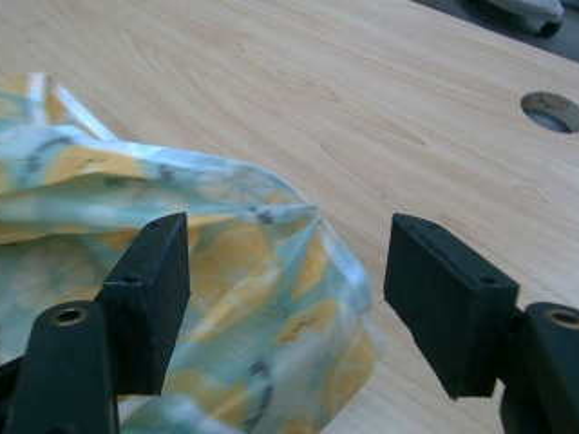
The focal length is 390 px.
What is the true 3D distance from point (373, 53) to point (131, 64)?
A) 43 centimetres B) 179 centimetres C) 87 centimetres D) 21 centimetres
D
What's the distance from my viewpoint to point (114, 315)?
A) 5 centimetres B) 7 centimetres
B
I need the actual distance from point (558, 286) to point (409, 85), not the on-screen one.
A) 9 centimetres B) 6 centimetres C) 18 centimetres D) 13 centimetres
C
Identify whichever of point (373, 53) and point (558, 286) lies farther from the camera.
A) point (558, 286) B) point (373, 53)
B
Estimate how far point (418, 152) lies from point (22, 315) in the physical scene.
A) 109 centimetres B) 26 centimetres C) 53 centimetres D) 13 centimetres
B
